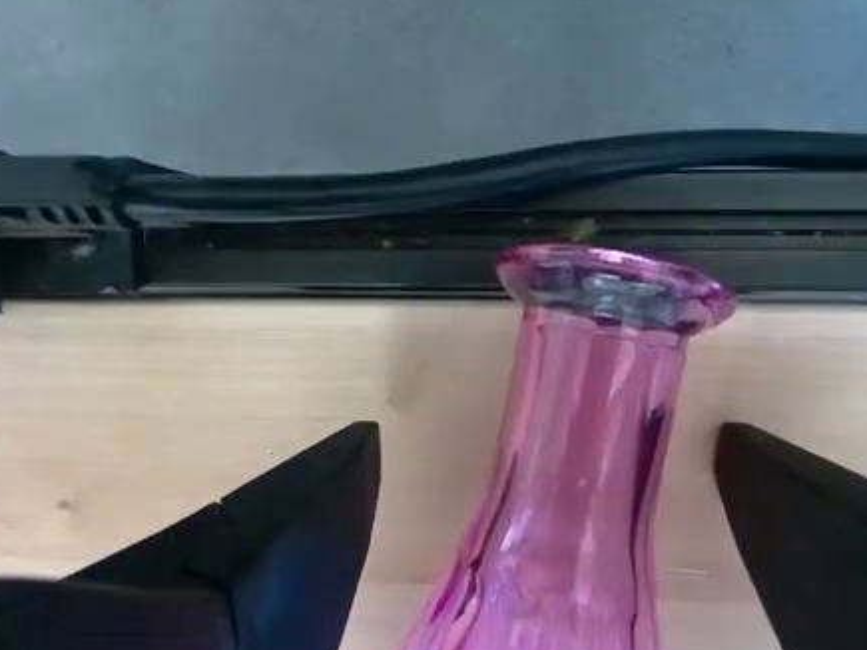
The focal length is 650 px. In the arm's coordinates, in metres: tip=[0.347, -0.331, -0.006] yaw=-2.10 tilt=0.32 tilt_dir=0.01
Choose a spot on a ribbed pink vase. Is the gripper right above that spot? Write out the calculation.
Ribbed pink vase: at (539, 617)
Where the gripper would land: (559, 453)
Offset right in the picture ≈ 0.000 m
Offset up in the picture ≈ -0.015 m
Picture right, in the arm's axes = (cos(yaw), sin(yaw)) = (cos(-2.10), sin(-2.10)) = (-0.505, -0.863)
Picture up, in the arm's axes = (-sin(yaw), cos(yaw)) = (0.863, -0.505)
Move = offset right × picture right + offset up × picture up = 0.000 × (-0.505, -0.863) + (-0.015) × (0.863, -0.505) = (-0.013, 0.008) m
Goal = tip + move = (0.347, -0.331) + (-0.013, 0.008) = (0.334, -0.323) m
Distance to move = √((-0.013)² + 0.008²) = 0.015 m
Lined up (within 0.02 m)? 0.015 < 0.02, so yes
